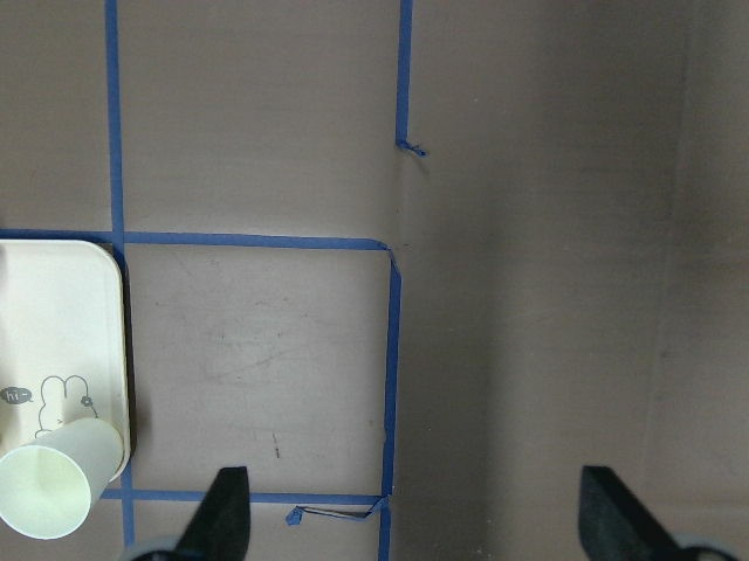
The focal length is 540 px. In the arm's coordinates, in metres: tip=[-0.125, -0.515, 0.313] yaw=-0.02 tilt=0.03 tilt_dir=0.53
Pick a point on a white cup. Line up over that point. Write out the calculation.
White cup: at (55, 476)
Going straight down, the gripper lands at: (386, 312)
Offset right in the picture: about -0.293 m
Offset up in the picture: about -0.135 m
Picture right, in the arm's axes = (cos(yaw), sin(yaw)) = (cos(-0.02), sin(-0.02)) = (1.000, -0.020)
Picture up, in the arm's axes = (-sin(yaw), cos(yaw)) = (0.020, 1.000)
Move = offset right * picture right + offset up * picture up = -0.293 * (1.000, -0.020) + (-0.135) * (0.020, 1.000) = (-0.296, -0.129) m
Target = tip + move = (-0.125, -0.515) + (-0.296, -0.129) = (-0.421, -0.644) m
Length of the move = sqrt((-0.296)^2 + (-0.129)^2) = 0.323 m
Lined up to begin with (within 0.02 m)? 0.323 >= 0.02, so no
